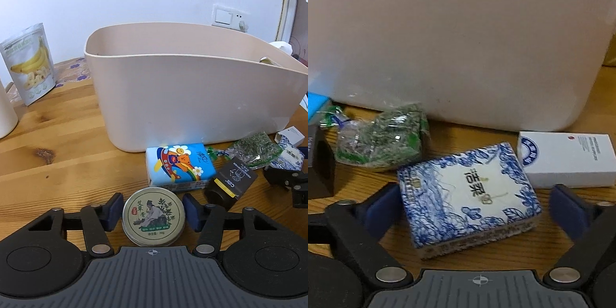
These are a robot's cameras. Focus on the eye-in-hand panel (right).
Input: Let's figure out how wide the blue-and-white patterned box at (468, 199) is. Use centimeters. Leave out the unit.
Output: 6.3
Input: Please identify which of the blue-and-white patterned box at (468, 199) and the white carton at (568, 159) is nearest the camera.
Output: blue-and-white patterned box
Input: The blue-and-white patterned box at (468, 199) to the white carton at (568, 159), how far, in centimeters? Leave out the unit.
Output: 6.5
